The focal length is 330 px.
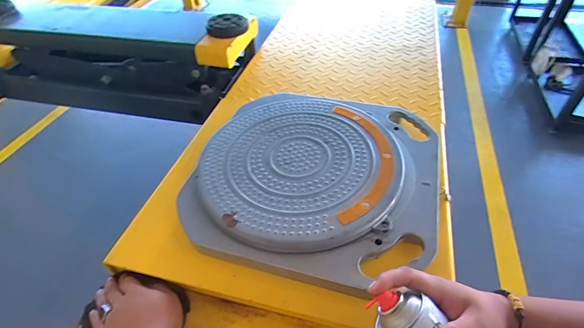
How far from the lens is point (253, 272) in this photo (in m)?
0.466

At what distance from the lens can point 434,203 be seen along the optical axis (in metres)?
0.496

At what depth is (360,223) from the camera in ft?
1.507

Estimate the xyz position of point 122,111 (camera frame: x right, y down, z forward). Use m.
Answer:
(-0.522, -0.162, 1.034)

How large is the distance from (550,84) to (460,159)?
1001 mm

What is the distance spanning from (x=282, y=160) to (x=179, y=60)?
546mm

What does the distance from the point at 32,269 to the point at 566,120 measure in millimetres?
2977

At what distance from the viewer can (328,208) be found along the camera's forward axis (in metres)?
0.478

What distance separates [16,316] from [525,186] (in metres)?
2.605

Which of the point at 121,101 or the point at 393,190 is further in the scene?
the point at 121,101

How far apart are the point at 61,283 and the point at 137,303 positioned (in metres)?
1.357

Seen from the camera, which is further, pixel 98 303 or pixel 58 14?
pixel 58 14

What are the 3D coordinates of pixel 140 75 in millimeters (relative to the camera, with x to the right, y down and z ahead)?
(-451, -265, 1001)

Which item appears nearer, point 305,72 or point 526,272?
point 305,72

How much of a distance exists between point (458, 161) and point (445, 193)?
1632mm

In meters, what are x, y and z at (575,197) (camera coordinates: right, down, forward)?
(1.552, 0.185, 1.835)

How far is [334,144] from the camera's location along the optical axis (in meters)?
0.575

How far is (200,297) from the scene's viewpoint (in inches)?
19.55

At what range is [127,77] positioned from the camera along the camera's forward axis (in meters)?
1.005

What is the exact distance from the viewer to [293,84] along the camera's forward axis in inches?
31.52

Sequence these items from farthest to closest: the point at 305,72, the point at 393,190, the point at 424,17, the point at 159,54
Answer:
the point at 424,17, the point at 159,54, the point at 305,72, the point at 393,190

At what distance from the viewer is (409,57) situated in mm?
876

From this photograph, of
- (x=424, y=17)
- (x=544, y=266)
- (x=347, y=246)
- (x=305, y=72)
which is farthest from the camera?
(x=544, y=266)
